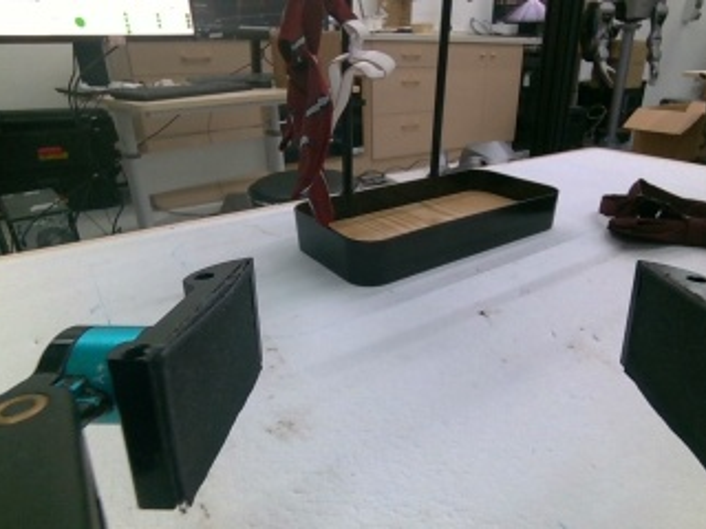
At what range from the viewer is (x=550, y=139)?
1.544 meters

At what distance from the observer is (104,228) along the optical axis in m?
2.307

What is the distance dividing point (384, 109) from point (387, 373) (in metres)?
3.088

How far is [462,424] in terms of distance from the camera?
18.2 centimetres

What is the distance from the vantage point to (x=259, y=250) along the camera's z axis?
352mm

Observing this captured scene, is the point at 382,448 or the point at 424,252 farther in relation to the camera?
the point at 424,252

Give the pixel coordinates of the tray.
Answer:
(424, 228)

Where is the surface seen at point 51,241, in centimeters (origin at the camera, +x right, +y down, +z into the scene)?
(-88.5, -6.9, 148.4)

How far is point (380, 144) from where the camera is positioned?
319.0cm

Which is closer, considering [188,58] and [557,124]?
[557,124]

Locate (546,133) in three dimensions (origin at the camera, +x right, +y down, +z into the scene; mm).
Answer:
(650, -441, 1551)

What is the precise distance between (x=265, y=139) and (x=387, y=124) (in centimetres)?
131.8

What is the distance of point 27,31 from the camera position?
1.354 m

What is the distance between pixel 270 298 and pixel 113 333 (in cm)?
20.3

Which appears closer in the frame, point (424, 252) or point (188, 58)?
point (424, 252)

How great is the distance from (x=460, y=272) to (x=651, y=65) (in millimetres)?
3687

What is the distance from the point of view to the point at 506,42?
3218 millimetres

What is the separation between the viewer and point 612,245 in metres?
0.341
